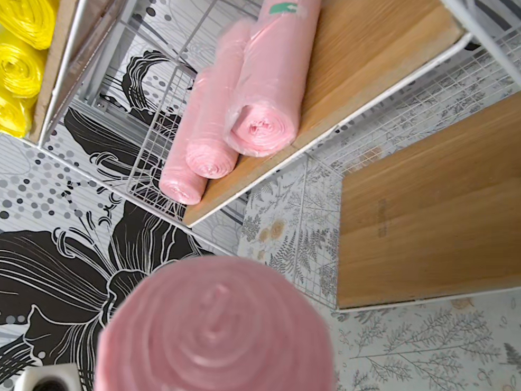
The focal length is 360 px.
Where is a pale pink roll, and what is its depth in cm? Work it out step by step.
Position in the image: (263, 116)
Opposite edges: (244, 56), (307, 68)
Apparent size = √((307 − 244)² + (68 − 56)²) = 64 px
Real size ≈ 4.7 cm
Distance from the camera = focal length × real size ÷ apparent size = 360 × 4.7 ÷ 64 = 26.4 cm
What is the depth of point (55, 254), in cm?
64.3
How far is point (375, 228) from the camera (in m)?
0.461
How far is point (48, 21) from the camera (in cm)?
22.8
